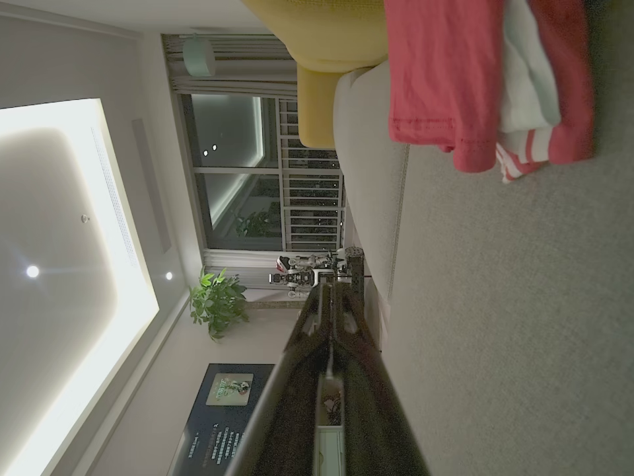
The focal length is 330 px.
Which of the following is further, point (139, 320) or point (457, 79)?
point (139, 320)

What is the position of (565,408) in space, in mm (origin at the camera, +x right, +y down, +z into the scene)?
(124, 85, 149)

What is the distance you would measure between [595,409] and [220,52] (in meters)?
4.039

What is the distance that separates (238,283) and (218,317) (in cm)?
44.5

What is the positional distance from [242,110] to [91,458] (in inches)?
144.54

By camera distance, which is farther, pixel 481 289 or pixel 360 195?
pixel 360 195

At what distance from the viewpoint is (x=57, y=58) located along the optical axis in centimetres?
245.2

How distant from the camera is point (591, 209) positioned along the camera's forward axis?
14.0 centimetres

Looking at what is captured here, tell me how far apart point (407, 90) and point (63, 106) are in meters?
3.075

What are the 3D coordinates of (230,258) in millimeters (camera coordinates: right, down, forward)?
(-1202, 295, 4538)

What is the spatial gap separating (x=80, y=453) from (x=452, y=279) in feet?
10.732

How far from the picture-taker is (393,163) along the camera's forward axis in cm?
65.6

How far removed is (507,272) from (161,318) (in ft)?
13.590

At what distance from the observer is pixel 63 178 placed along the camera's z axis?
2.474 metres

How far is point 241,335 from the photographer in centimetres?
362.1

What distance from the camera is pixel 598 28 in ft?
0.448

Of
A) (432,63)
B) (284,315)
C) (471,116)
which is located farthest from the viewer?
(284,315)

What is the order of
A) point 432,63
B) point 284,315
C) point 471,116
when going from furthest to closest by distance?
point 284,315 > point 432,63 > point 471,116

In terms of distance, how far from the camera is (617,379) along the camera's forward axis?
12.5 centimetres

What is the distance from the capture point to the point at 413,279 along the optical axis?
0.365 metres

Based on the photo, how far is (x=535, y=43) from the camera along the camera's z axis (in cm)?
13.5

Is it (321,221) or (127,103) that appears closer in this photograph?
(127,103)

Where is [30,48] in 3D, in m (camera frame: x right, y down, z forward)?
(-1.889, -1.247, 2.201)
